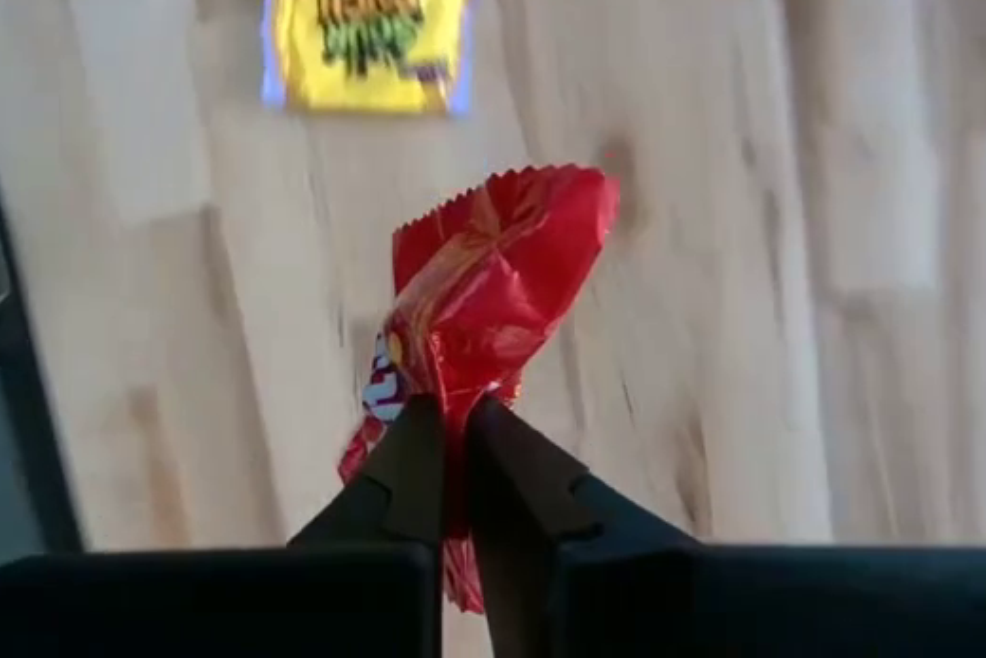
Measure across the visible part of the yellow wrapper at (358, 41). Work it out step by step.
Physical span ≈ 7.5 cm
Edges: (263, 40), (466, 44)
Span in pixels = √((466 − 263)² + (44 − 40)²) = 203 px
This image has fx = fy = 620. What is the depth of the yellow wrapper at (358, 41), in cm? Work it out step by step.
Depth = focal length × physical span ÷ span in pixels = 620 × 7.5 ÷ 203 = 22.9 cm
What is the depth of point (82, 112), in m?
0.249
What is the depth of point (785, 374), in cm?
23.5
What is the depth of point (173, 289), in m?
0.256
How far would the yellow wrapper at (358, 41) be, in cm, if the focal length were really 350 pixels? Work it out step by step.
Depth = focal length × physical span ÷ span in pixels = 350 × 7.5 ÷ 203 = 12.9 cm
